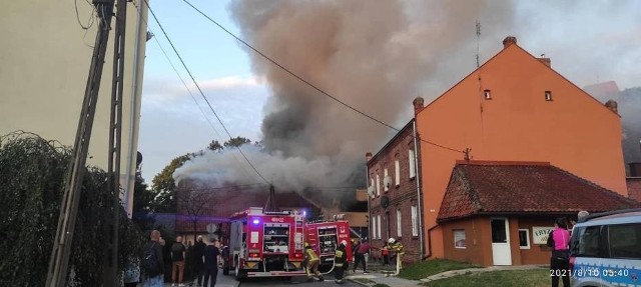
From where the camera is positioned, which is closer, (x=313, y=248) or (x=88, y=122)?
(x=88, y=122)

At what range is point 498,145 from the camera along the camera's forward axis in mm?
19734

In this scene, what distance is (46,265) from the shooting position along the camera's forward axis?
5.40 metres

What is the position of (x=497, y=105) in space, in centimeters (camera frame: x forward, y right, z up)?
(1988, 708, 152)

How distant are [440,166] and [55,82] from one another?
13599 mm

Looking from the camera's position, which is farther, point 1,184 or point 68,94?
point 68,94

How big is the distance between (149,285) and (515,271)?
9.68 m

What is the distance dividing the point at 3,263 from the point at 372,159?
26.0m

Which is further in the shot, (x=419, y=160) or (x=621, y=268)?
(x=419, y=160)

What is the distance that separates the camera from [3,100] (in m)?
12.4

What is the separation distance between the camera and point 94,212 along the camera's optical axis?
604 centimetres

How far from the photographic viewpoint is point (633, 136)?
1759 inches

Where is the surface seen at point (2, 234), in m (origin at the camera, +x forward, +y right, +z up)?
(5.33, -3.42, -0.98)

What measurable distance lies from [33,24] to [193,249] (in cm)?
733

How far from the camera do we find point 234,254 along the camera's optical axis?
60.8 feet

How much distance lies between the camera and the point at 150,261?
28.5 feet

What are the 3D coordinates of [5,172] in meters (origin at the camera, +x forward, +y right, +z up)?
(5.54, -3.52, -0.32)

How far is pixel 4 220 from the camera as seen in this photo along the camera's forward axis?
532 centimetres

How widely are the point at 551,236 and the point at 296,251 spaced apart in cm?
955

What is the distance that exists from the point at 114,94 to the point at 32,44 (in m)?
8.09

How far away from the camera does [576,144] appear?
20.1m

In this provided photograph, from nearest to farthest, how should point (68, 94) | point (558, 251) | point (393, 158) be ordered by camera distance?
point (558, 251) < point (68, 94) < point (393, 158)

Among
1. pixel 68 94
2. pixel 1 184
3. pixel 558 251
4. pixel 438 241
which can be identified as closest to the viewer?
pixel 1 184
